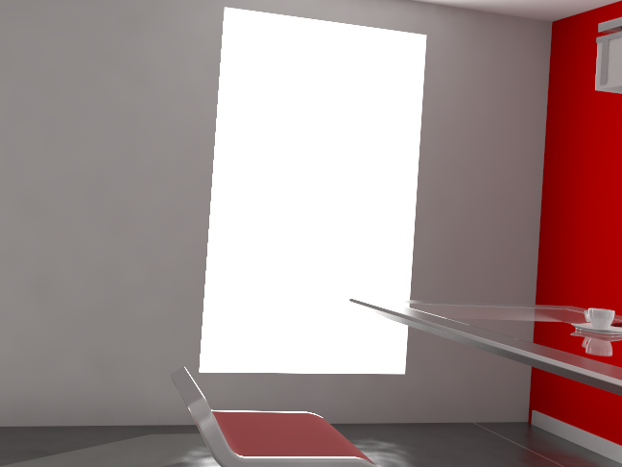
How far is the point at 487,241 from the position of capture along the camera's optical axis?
550 centimetres

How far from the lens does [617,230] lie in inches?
195

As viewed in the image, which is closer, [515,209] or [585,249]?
[585,249]

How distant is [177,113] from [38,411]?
1.80 m

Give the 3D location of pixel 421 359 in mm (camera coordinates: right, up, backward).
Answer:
(683, -779, -5374)

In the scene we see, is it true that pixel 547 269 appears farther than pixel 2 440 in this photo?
Yes

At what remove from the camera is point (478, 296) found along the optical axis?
5.49m

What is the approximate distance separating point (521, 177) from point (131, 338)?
8.78ft

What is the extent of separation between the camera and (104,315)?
4.68 metres

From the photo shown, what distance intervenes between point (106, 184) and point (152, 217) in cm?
32

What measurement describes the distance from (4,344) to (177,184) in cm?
127

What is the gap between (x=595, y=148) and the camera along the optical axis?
5156mm

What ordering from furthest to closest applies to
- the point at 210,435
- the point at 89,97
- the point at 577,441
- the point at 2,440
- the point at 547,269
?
the point at 547,269 → the point at 577,441 → the point at 89,97 → the point at 2,440 → the point at 210,435

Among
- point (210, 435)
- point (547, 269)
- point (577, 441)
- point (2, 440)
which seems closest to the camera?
point (210, 435)

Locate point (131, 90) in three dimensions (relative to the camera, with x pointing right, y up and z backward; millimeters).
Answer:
(-999, 795, -4669)

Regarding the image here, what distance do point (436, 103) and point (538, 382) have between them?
190cm

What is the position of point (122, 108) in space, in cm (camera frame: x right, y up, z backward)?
(-105, 70, -466)

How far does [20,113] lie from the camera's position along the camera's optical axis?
14.6ft

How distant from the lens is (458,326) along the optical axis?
2106 mm

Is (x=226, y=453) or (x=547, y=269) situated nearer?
(x=226, y=453)

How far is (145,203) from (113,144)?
0.37 meters

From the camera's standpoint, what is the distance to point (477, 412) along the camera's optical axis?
5.53m

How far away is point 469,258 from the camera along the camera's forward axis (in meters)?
5.46
